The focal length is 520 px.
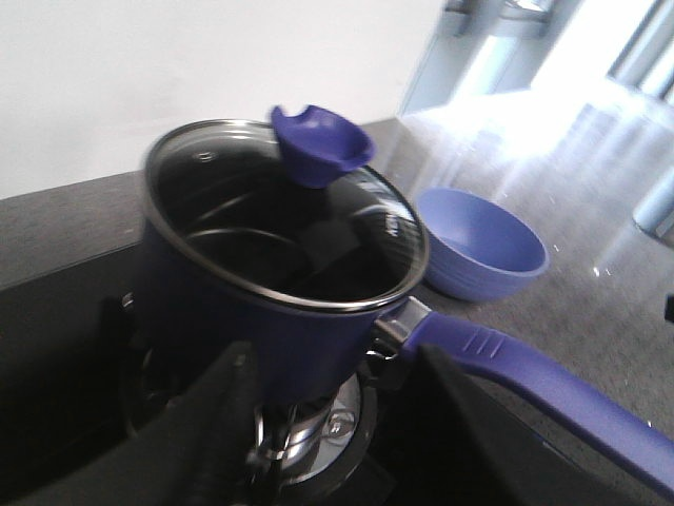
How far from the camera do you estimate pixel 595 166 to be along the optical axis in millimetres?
1059

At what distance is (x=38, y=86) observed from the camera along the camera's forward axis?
40.7cm

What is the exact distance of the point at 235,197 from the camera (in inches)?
11.24

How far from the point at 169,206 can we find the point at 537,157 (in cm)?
86.7

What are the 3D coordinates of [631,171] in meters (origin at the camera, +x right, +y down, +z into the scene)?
(0.626, -0.129, 1.118)

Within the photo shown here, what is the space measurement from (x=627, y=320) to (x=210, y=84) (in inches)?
21.52

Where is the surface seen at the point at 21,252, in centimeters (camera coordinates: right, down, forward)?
(-24.1, 1.6, 39.9)

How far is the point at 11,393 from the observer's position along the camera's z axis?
1.024 ft

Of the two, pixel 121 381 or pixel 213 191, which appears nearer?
pixel 213 191

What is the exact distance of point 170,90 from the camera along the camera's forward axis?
50.7cm

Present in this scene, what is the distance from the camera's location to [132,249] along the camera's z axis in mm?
438

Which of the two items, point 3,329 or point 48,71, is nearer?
point 3,329

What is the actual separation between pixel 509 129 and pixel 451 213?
545 millimetres

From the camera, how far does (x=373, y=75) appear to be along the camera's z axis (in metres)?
0.78

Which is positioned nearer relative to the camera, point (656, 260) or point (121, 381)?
point (121, 381)

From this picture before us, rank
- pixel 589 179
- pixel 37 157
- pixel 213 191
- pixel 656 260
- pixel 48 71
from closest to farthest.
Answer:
pixel 213 191 → pixel 48 71 → pixel 37 157 → pixel 656 260 → pixel 589 179

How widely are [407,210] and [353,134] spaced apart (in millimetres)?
54

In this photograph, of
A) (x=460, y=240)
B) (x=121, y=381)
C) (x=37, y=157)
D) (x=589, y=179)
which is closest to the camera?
(x=121, y=381)

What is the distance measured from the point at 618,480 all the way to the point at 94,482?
18.21 inches

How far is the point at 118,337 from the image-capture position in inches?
13.53

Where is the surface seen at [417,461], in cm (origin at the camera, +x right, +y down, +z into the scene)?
(1.5, 4.3, 9.8)

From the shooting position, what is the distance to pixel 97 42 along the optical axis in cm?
42.2

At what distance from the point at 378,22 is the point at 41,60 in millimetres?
443
